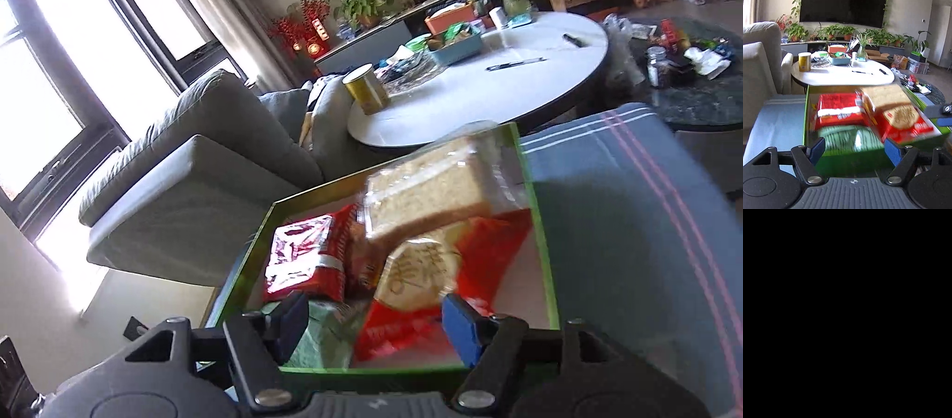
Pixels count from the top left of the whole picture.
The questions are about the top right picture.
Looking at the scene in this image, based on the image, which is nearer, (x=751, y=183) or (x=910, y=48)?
(x=751, y=183)

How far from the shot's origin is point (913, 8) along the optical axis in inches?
87.64

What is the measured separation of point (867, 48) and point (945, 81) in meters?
1.882

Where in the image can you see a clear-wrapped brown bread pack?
(885, 95)

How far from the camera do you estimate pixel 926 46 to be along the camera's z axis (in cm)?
264.2

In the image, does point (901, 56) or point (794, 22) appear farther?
point (901, 56)

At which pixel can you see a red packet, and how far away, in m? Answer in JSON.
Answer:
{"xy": [839, 111], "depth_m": 0.249}

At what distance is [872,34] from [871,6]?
57.1 centimetres

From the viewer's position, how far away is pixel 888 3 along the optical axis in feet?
6.782

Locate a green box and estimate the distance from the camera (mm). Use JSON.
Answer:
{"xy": [854, 161], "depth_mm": 177}

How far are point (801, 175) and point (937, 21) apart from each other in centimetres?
449.8

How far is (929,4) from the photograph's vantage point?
224.7cm

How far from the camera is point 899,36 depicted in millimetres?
2468

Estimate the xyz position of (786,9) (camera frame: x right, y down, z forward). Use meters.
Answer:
(-1.002, -1.537, 1.648)

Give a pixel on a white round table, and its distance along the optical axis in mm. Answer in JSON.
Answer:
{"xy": [843, 73], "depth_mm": 841}

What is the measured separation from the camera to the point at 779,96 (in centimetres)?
38.2

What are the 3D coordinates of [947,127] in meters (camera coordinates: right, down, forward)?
(0.199, 0.045, 0.217)

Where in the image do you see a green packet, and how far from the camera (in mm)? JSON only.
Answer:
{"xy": [848, 137], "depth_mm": 208}

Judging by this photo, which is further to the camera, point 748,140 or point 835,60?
point 835,60

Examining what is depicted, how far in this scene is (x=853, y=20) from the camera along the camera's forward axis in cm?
209.6

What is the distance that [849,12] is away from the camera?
199.0 cm

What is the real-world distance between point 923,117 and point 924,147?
0.110 metres

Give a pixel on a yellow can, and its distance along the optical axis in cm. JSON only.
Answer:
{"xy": [805, 61], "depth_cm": 79.4}
